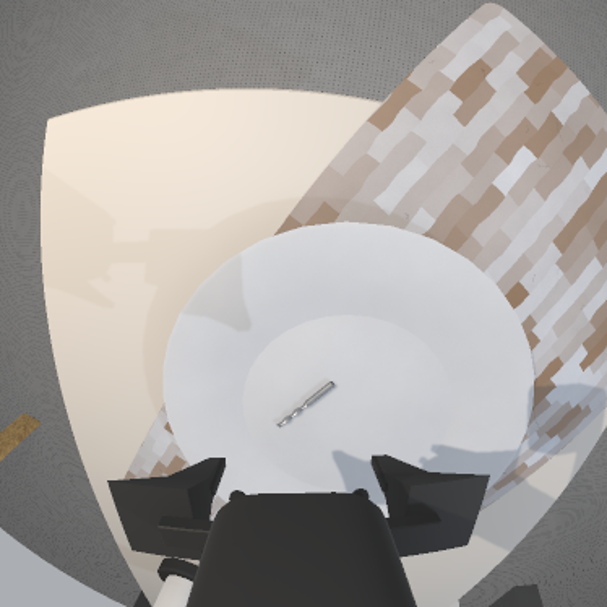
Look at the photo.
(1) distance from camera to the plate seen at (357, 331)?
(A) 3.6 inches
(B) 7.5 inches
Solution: (B)
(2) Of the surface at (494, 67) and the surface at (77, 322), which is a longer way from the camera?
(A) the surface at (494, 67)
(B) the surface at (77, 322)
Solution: (B)
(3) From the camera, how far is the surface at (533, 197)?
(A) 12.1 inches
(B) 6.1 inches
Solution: (B)
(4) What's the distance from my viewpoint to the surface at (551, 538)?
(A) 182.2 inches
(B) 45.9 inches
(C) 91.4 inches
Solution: (B)
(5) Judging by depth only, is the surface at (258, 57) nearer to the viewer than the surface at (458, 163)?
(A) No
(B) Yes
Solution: (A)
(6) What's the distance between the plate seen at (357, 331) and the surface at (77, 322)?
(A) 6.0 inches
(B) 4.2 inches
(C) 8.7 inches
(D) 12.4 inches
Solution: (C)
